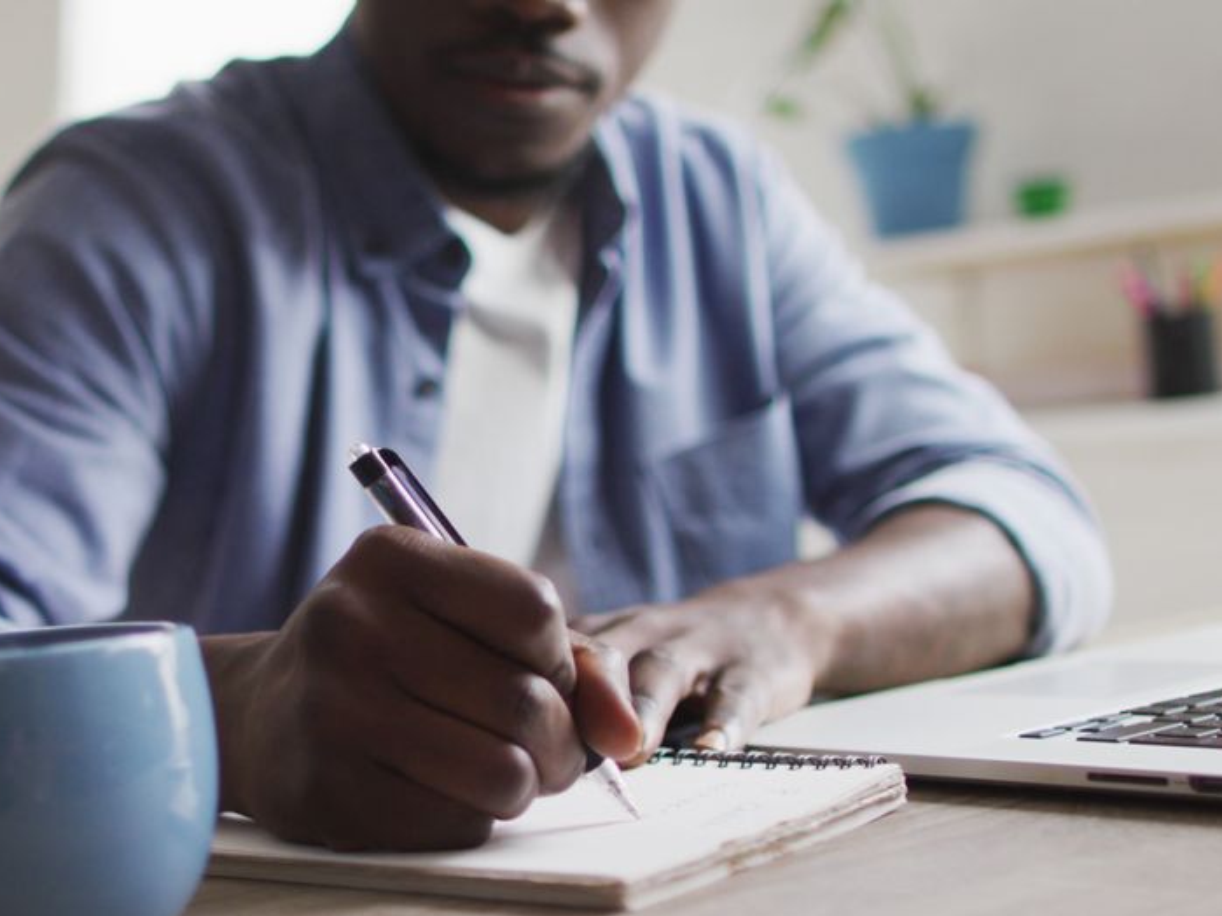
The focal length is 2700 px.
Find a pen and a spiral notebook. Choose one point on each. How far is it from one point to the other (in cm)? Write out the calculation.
Pen: at (430, 520), depth ≈ 74.9 cm
Spiral notebook: at (611, 843), depth ≈ 68.2 cm
Gap in the image plane ≈ 9.1 cm
Depth gap = 74.9 − 68.2 = 6.7 cm
Straight-line distance = √(gap in the image plane² + depth gap²) = √(9.1² + 6.7²) = 11.3 cm
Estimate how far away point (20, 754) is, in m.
0.60
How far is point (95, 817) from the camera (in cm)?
60.9
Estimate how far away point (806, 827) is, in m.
0.69
